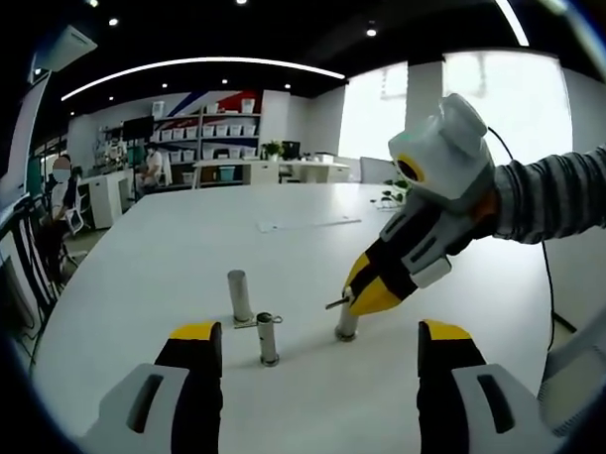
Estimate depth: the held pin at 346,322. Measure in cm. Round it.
19 cm
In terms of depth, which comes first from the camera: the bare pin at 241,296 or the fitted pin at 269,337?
the fitted pin
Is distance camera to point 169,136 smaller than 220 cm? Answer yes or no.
no
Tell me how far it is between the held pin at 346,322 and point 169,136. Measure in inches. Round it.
222 in
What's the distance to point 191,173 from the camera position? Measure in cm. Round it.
432 cm
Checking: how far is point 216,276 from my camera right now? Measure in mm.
297 mm
